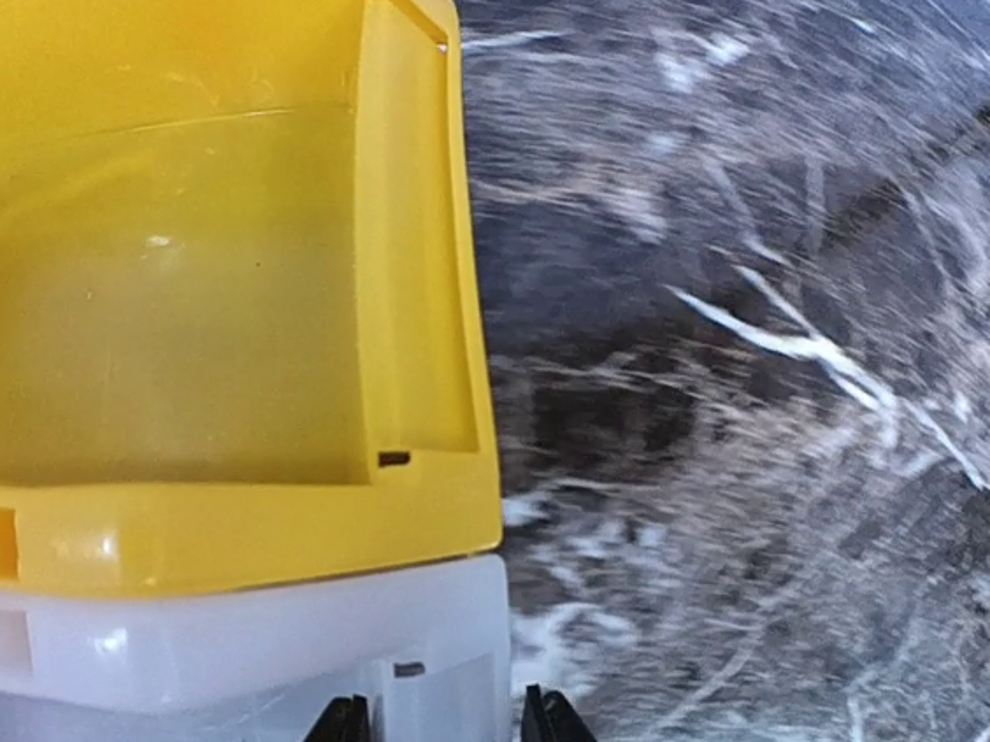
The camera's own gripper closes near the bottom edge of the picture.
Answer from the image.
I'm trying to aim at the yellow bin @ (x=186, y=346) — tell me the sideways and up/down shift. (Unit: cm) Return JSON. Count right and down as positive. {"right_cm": -5.8, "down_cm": -4.7}
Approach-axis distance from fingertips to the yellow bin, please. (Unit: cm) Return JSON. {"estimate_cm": 5.8}
